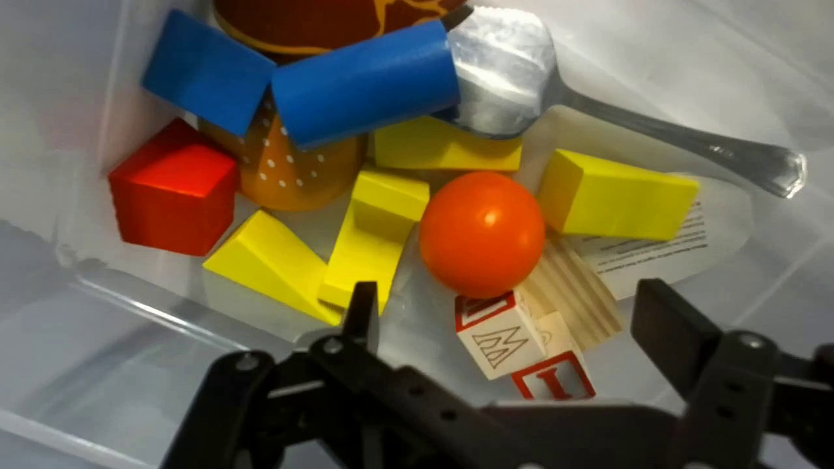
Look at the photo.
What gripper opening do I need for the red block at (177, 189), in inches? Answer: 1.7
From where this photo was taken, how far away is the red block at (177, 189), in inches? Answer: 6.7
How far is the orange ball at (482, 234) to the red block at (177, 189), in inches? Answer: 4.4
